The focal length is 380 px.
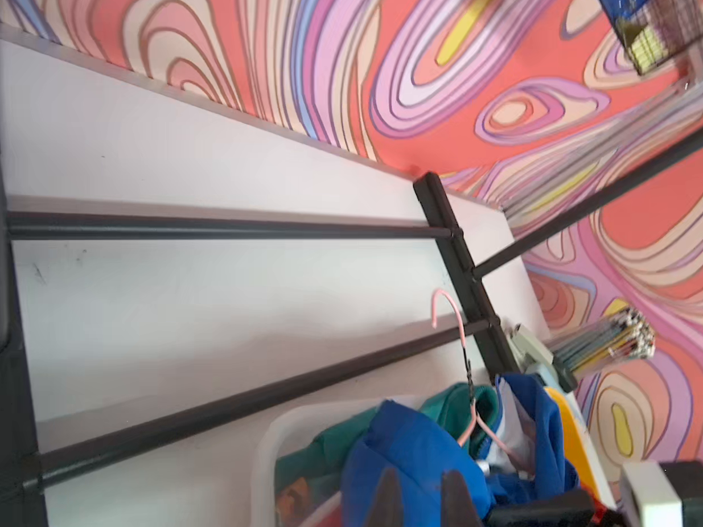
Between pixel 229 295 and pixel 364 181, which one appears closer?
pixel 229 295

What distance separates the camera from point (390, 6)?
468 mm

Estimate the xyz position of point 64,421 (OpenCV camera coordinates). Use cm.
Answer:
(-19.2, 10.2, 29.5)

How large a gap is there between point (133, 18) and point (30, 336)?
30.6 centimetres

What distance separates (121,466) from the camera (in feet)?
0.978

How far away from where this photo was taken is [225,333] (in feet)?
1.248

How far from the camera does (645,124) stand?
2.265 feet

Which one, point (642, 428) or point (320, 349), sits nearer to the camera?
point (320, 349)

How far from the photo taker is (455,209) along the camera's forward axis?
746mm

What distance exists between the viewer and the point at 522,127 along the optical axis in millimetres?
688

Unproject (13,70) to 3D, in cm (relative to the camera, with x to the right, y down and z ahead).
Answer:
(-28.3, -15.4, 38.7)

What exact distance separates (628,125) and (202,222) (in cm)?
81.2

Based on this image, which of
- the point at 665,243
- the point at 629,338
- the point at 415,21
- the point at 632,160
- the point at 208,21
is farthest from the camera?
the point at 632,160

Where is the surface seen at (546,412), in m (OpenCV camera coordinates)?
(0.198, 0.141, 0.356)

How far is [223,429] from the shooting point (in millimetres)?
342

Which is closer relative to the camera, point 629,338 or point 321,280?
point 321,280

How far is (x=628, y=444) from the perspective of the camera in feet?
2.170

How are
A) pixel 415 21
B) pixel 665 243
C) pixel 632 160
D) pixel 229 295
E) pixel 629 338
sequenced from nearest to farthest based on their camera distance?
pixel 229 295, pixel 415 21, pixel 629 338, pixel 665 243, pixel 632 160

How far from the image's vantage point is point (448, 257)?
2.090 feet

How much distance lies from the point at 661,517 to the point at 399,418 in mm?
154

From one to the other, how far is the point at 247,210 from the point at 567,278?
0.691 m

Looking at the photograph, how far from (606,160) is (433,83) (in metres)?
0.465

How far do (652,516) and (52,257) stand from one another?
0.441 metres
